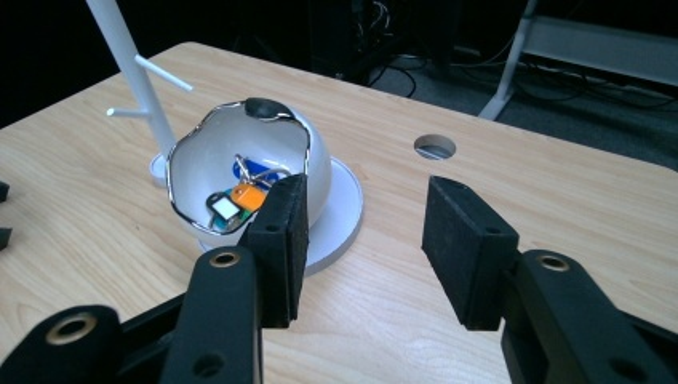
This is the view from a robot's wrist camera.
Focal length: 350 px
- From this vantage point, how far off is the keys seen at (240, 196) in millimetres? Leave out the unit.
= 316
- From the camera, how far is the post seen at (127, 55) in millimetres? Leave out the unit.
= 304
- Where along the depth axis is the bowl seen at (320, 170), counting from the camera in millimetres? Leave out the unit.
= 268
- Verify: the point at (280, 322) has smaller depth from the camera than the point at (651, 245).
= yes
